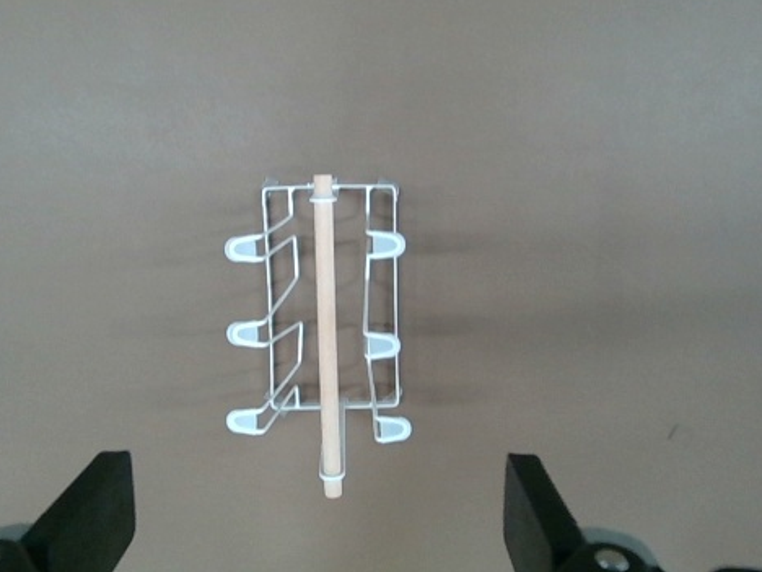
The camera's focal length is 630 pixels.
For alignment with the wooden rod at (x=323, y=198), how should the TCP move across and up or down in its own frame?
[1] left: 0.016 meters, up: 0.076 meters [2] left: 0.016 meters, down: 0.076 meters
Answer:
[1] left: 0.016 meters, up: 0.076 meters
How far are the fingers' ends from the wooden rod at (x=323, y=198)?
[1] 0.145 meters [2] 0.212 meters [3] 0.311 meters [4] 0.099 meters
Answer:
[3] 0.311 meters
